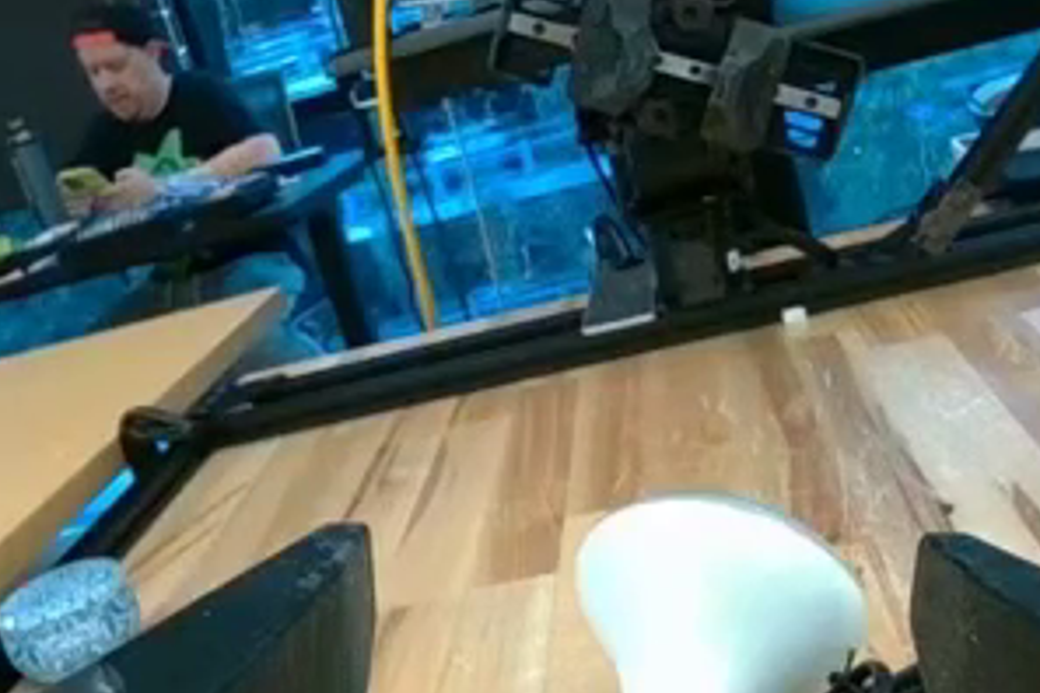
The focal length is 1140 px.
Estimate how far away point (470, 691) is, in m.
0.451
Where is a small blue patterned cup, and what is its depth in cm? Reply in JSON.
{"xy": [68, 617], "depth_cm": 53.7}
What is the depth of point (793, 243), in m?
0.784
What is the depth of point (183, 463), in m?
0.812
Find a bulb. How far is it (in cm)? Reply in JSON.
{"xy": [723, 607], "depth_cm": 33.5}
